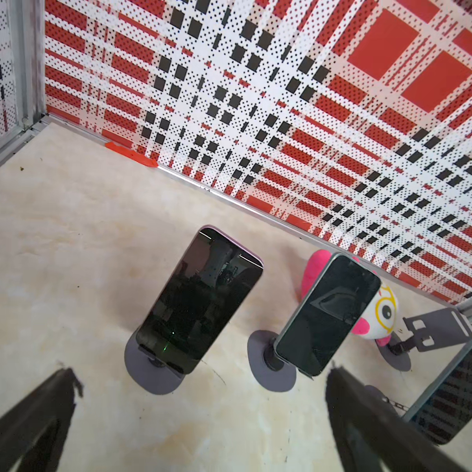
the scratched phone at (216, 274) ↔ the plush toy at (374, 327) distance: 37.0 centimetres
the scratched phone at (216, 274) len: 14.7 centimetres
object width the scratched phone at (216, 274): 7.0 centimetres
